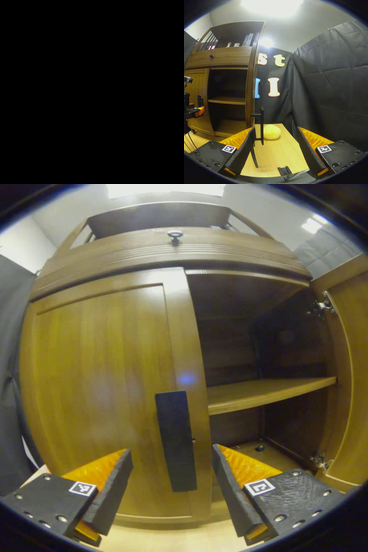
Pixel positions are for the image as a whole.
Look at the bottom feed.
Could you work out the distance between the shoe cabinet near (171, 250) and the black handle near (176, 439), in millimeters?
159
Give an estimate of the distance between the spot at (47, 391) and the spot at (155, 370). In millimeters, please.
81
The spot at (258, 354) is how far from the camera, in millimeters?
271
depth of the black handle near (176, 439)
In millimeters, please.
91
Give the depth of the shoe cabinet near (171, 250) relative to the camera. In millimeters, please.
101
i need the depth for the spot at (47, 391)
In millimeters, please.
85
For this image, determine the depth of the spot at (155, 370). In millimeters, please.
98
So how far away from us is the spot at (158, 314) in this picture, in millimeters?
99
